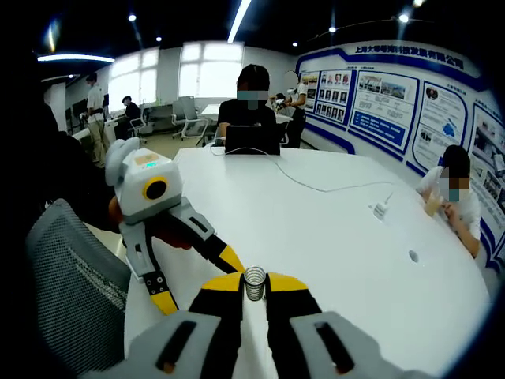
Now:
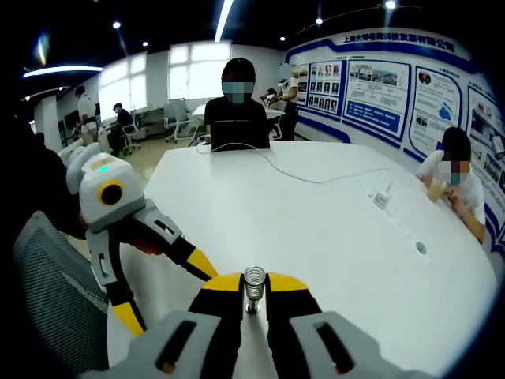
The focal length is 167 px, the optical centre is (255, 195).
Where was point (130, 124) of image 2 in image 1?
[138, 118]
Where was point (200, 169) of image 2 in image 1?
[214, 170]
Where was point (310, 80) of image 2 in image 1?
[319, 88]
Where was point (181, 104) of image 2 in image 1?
[190, 102]
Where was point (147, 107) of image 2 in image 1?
[156, 102]
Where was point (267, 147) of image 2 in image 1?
[278, 153]
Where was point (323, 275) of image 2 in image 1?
[326, 272]
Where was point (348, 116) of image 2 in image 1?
[354, 126]
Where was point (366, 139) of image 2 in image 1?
[370, 150]
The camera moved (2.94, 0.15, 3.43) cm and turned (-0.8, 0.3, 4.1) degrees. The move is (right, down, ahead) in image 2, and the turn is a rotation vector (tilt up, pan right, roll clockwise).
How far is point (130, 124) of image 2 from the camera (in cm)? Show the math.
Same point in image 1: (138, 118)
Lens distortion: too large to triangulate
Depth ≈ 267.0 cm
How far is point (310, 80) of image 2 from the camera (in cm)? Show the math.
Same point in image 1: (319, 88)
Lens distortion: too large to triangulate
Depth ≈ 288.3 cm
